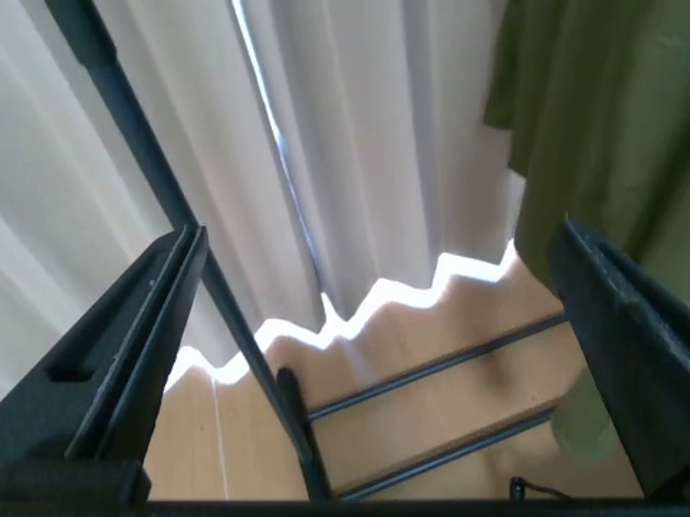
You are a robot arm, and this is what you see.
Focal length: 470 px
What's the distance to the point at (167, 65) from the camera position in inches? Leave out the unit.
20.6
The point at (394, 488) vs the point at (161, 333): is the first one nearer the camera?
no
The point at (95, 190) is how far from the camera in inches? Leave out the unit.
23.3
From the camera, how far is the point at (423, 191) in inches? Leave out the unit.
30.5
